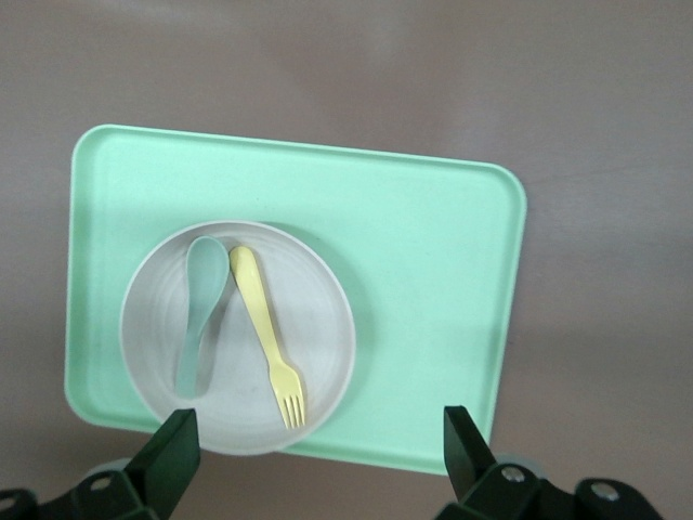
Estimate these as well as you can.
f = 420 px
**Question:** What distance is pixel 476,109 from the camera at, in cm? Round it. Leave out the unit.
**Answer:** 33

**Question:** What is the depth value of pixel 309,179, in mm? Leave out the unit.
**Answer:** 346

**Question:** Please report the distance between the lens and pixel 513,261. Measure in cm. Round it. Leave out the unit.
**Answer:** 34

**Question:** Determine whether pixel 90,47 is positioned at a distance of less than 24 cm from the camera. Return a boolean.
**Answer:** False

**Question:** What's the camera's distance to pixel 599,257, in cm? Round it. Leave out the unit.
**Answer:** 34

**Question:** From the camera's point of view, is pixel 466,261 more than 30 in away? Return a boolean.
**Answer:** False

